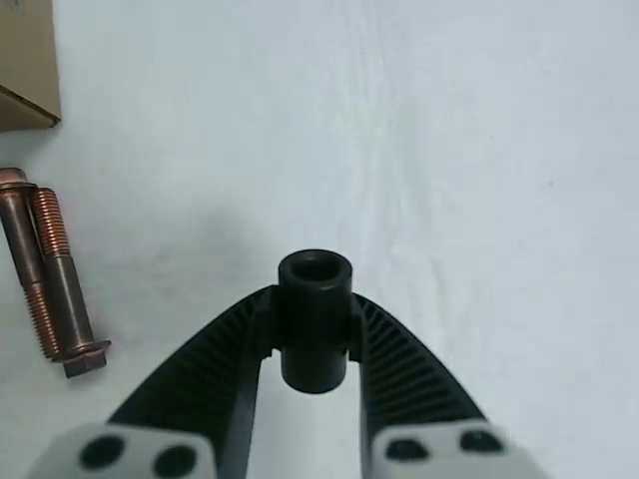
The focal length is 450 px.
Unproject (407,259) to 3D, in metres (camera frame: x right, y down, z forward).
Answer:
(0.032, 0.008, 0.179)

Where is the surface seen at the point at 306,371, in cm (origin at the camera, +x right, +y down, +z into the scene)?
(-0.6, 3.8, 13.0)

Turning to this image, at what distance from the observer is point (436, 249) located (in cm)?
17.9

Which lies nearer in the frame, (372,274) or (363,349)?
(363,349)

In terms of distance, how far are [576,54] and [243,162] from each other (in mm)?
142

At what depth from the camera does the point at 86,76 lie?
0.608 ft

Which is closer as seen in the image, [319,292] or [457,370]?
[319,292]

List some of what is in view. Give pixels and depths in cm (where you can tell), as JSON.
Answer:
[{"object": "black sleeve", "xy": [316, 280]}, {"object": "cardboard box", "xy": [25, 60], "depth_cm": 15.9}]

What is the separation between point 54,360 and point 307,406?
3.87 inches

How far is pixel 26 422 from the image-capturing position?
6.94 inches

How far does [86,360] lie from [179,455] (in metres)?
0.118

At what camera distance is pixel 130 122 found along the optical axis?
0.604 ft

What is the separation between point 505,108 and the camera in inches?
7.17

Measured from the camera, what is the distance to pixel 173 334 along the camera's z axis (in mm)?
178

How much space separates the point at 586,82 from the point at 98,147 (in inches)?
7.85

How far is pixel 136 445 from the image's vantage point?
72 millimetres

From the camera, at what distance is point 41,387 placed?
177 millimetres
